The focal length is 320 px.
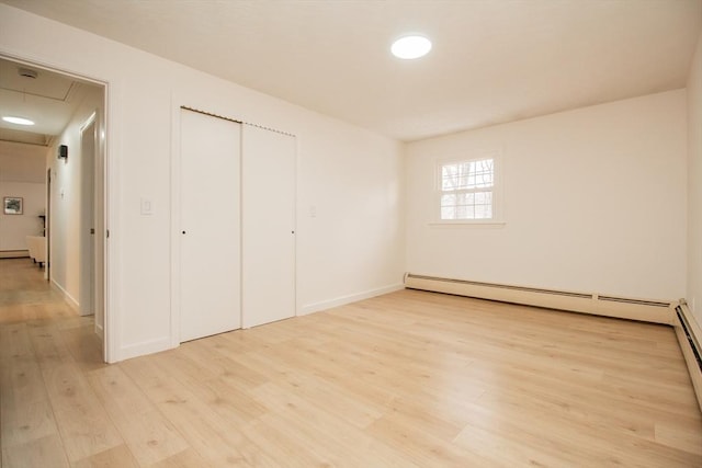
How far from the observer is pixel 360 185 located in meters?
4.80

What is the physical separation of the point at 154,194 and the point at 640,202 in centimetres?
498

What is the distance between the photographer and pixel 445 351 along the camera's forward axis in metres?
2.75

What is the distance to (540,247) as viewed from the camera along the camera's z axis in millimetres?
4270

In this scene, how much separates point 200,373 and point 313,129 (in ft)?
9.76

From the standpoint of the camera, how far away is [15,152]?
22.1 ft

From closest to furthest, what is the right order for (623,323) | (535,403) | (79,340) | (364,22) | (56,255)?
1. (535,403)
2. (364,22)
3. (79,340)
4. (623,323)
5. (56,255)

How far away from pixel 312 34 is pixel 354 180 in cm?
241

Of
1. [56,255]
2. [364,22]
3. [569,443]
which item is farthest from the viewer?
[56,255]

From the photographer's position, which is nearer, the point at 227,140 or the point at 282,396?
the point at 282,396

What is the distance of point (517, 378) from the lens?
7.33 feet

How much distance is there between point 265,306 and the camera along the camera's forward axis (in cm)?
356

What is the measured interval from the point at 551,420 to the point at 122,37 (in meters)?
3.85

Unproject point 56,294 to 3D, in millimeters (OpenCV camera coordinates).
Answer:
(-4466, 915, 4887)

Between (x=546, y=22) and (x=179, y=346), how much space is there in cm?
385

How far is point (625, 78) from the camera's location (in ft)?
10.3

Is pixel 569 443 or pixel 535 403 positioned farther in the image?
pixel 535 403

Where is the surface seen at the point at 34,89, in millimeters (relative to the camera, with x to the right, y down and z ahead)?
(-3399, -1555, 3461)

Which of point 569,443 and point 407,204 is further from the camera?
point 407,204

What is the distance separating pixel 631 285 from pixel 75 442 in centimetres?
499

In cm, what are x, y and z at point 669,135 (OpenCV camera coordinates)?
(341, -106, 345)

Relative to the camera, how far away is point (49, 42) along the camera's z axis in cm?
223

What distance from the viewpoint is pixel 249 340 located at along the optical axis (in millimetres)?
3020
